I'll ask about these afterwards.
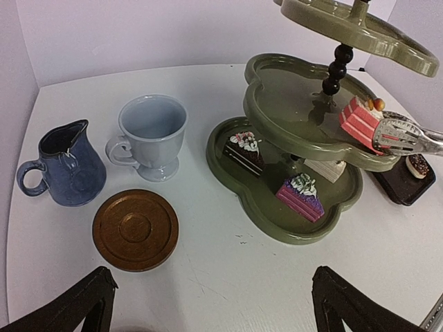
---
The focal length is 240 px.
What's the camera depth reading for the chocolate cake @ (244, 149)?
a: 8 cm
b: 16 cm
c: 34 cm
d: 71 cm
c: 34 cm
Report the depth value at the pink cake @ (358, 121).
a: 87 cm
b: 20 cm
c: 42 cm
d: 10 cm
b: 20 cm
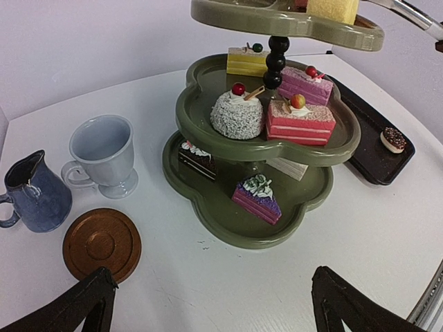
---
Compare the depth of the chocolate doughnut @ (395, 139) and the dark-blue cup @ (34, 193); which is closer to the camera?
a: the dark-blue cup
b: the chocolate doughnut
a: the dark-blue cup
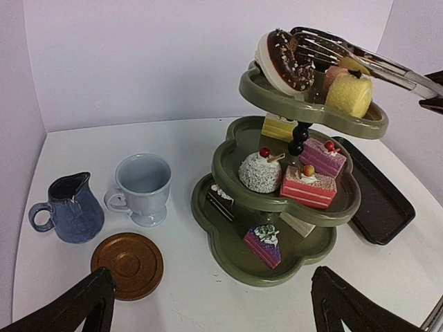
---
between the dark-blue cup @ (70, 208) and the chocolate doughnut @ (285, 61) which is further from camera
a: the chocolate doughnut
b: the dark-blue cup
b: the dark-blue cup
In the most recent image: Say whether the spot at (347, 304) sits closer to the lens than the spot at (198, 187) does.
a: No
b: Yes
b: Yes
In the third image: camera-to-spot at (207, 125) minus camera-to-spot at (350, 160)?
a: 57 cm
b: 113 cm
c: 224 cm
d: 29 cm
d: 29 cm
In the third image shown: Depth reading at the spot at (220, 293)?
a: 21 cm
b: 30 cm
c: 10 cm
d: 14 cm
b: 30 cm
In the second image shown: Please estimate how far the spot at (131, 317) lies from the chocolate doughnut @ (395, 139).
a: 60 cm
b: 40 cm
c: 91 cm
a: 60 cm
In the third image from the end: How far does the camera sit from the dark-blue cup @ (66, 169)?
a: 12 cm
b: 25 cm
b: 25 cm
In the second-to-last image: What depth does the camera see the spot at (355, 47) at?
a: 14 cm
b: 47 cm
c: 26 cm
a: 14 cm
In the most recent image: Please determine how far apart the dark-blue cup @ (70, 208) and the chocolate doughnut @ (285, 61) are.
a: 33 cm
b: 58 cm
a: 33 cm
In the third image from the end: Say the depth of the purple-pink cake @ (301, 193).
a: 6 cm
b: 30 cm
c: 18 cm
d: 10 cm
b: 30 cm
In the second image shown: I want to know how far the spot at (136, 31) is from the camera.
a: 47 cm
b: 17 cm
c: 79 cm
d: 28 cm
a: 47 cm
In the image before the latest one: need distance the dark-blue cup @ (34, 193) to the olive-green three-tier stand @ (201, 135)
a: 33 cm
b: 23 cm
b: 23 cm
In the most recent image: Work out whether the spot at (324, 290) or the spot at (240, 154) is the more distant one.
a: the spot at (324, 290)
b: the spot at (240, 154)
b: the spot at (240, 154)
